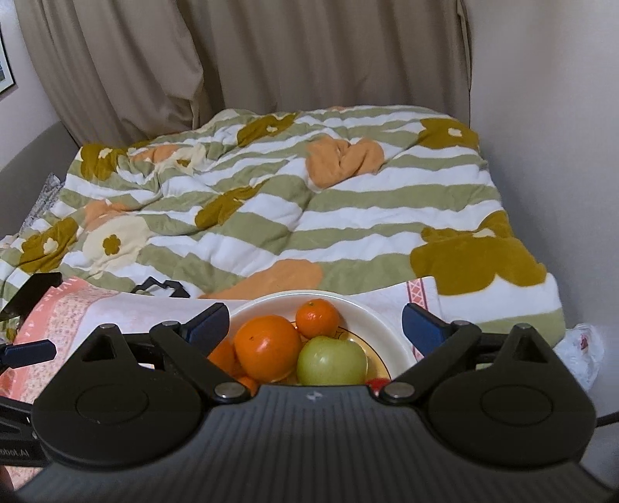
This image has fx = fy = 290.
Prompt: Looking at this photo, what's the depth of the point at (236,436)?
(1) 7.3 cm (2) 4.3 cm
Response: (2)

Prompt: Looking at this photo, what's the depth of the point at (238,480)?
(1) 0.7 cm (2) 1.6 cm (3) 3.3 cm (4) 7.2 cm
Response: (3)

Prompt: Looking at this photo, what's the depth of the point at (412,118)?
(1) 91.1 cm (2) 299.5 cm (3) 135.4 cm (4) 201.4 cm
Response: (1)

Prompt: Looking at this photo, what's the depth of the point at (536,110)?
(1) 9.5 cm (2) 16.8 cm (3) 52.7 cm (4) 29.8 cm
Response: (3)

Prompt: Looking at this photo, what's the depth of the point at (157,175)?
(1) 327.5 cm (2) 171.3 cm (3) 46.9 cm (4) 89.6 cm
Response: (4)

Prompt: Looking at this photo, what's the depth of the point at (536,155)?
(1) 36.6 cm (2) 58.4 cm
Response: (2)

